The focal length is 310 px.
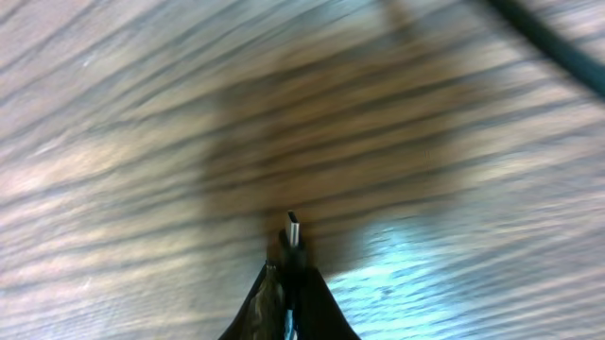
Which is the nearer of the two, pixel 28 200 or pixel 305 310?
pixel 305 310

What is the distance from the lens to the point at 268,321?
0.061 meters

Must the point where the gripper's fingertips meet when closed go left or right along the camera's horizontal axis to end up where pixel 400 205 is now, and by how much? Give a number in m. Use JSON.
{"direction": "right", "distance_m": 0.029}

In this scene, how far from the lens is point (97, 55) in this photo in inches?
3.35

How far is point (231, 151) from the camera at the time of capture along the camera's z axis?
0.090 m

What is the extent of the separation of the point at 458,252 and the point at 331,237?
3.9cm

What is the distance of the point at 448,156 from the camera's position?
0.083 metres

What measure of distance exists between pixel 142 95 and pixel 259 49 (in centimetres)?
3.7

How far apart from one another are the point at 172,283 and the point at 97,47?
0.260ft

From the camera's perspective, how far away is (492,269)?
9.3cm

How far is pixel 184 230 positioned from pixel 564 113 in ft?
0.371

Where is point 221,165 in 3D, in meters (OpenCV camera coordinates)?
(-0.023, -0.001, 0.092)

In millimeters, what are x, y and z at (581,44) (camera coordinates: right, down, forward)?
(66, -29, 71)

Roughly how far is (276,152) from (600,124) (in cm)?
8.3

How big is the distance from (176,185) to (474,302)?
0.333 ft

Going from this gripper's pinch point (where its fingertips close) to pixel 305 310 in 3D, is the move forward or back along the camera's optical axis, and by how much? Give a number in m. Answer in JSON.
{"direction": "back", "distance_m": 0.028}

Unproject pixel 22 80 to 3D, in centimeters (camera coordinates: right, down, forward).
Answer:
(-8.2, -2.6, 9.0)

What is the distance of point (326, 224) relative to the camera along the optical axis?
94 millimetres

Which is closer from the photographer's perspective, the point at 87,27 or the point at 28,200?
the point at 87,27

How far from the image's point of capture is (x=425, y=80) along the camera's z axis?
0.078 metres

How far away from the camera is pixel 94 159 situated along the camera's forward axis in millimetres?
96

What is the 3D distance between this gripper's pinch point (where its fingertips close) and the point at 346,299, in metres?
0.020

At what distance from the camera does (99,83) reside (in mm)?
88

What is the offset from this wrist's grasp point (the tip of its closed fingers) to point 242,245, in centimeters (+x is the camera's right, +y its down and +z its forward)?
(-1.9, -1.0, 0.5)

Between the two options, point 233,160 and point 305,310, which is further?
point 233,160
